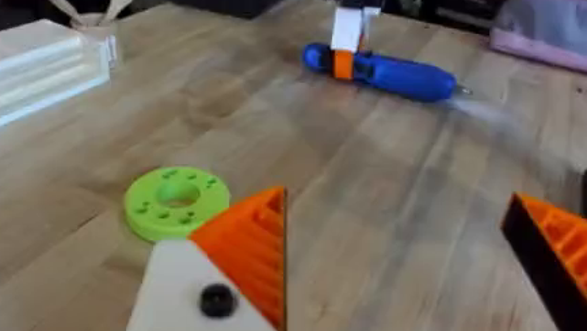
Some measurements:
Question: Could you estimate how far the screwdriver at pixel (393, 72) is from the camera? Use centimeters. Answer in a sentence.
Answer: The estimated depth of the screwdriver at pixel (393, 72) from the camera is 66.4 centimeters.

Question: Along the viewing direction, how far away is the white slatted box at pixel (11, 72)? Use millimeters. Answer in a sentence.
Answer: The distance between the lens and the white slatted box at pixel (11, 72) is 556 millimeters.

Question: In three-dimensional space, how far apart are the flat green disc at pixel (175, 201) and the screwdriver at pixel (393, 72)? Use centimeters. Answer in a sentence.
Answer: The estimated distance from the screwdriver at pixel (393, 72) to the flat green disc at pixel (175, 201) is 36.1 centimeters.

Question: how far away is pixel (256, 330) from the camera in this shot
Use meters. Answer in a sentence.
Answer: The range from the camera to pixel (256, 330) is 0.102 meters.

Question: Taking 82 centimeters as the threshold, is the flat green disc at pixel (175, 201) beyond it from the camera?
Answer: no

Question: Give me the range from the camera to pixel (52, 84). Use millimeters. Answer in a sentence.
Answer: Pixel (52, 84) is at a depth of 593 millimeters.

